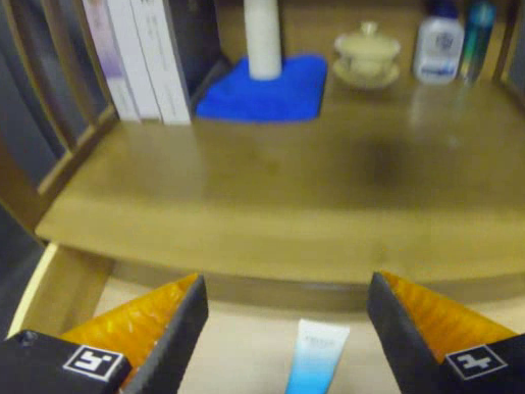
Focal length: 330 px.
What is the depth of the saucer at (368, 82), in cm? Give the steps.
Actual size ≈ 7.9 cm
Opposite edges: (334, 71), (396, 78)
Size in pixels = √((396 − 334)² + (78 − 71)²) = 62 px
Distance = focal length × actual size ÷ size in pixels = 330 × 7.9 ÷ 62 = 42.0 cm
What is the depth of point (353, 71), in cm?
38.4
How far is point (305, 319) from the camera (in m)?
0.27
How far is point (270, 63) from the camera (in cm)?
40.5
